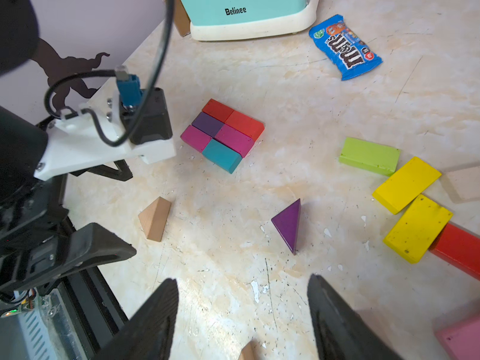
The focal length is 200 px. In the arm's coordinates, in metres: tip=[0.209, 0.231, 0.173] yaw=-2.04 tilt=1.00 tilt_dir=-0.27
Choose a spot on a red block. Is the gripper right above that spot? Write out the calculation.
Red block: at (479, 259)
Spot straight below the gripper: (284, 292)
Gap right in the picture ≈ 0.177 m
Gap up in the picture ≈ 0.025 m
Picture right, in the arm's axes = (cos(yaw), sin(yaw)) = (cos(-2.04), sin(-2.04)) = (-0.452, -0.892)
Picture up, in the arm's axes = (-sin(yaw), cos(yaw)) = (0.892, -0.452)
Move = gap right × picture right + gap up × picture up = 0.177 × (-0.452, -0.892) + 0.025 × (0.892, -0.452) = (-0.058, -0.169) m
Goal = tip + move = (0.209, 0.231) + (-0.058, -0.169) = (0.151, 0.062) m
Distance to move = √((-0.058)² + (-0.169)²) = 0.179 m
Lined up (within 0.02 m)? 0.179 ≥ 0.02, so no
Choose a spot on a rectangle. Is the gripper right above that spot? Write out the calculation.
Rectangle: at (425, 218)
Spot straight below the gripper: (284, 292)
Gap right in the picture ≈ 0.149 m
Gap up in the picture ≈ 0.061 m
Picture right, in the arm's axes = (cos(yaw), sin(yaw)) = (cos(-2.04), sin(-2.04)) = (-0.452, -0.892)
Picture up, in the arm's axes = (-sin(yaw), cos(yaw)) = (0.892, -0.452)
Move = gap right × picture right + gap up × picture up = 0.149 × (-0.452, -0.892) + 0.061 × (0.892, -0.452) = (-0.013, -0.160) m
Goal = tip + move = (0.209, 0.231) + (-0.013, -0.160) = (0.196, 0.071) m
Distance to move = √((-0.013)² + (-0.160)²) = 0.161 m
Lined up (within 0.02 m)? 0.161 ≥ 0.02, so no
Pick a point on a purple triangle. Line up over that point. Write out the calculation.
Purple triangle: at (285, 220)
Spot straight below the gripper: (284, 292)
Gap right in the picture ≈ 0.012 m
Gap up in the picture ≈ 0.067 m
Picture right, in the arm's axes = (cos(yaw), sin(yaw)) = (cos(-2.04), sin(-2.04)) = (-0.452, -0.892)
Picture up, in the arm's axes = (-sin(yaw), cos(yaw)) = (0.892, -0.452)
Move = gap right × picture right + gap up × picture up = 0.012 × (-0.452, -0.892) + 0.067 × (0.892, -0.452) = (0.054, -0.041) m
Goal = tip + move = (0.209, 0.231) + (0.054, -0.041) = (0.263, 0.190) m
Distance to move = √(0.054² + (-0.041)²) = 0.068 m
Already lined up (within 0.02 m)? 0.068 ≥ 0.02, so no
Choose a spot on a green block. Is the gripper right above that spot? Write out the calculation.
Green block: at (371, 156)
Spot straight below the gripper: (284, 292)
Gap right in the picture ≈ 0.120 m
Gap up in the picture ≈ 0.135 m
Picture right, in the arm's axes = (cos(yaw), sin(yaw)) = (cos(-2.04), sin(-2.04)) = (-0.452, -0.892)
Picture up, in the arm's axes = (-sin(yaw), cos(yaw)) = (0.892, -0.452)
Move = gap right × picture right + gap up × picture up = 0.120 × (-0.452, -0.892) + 0.135 × (0.892, -0.452) = (0.066, -0.168) m
Goal = tip + move = (0.209, 0.231) + (0.066, -0.168) = (0.275, 0.063) m
Distance to move = √(0.066² + (-0.168)²) = 0.180 m
Lined up (within 0.02 m)? 0.180 ≥ 0.02, so no
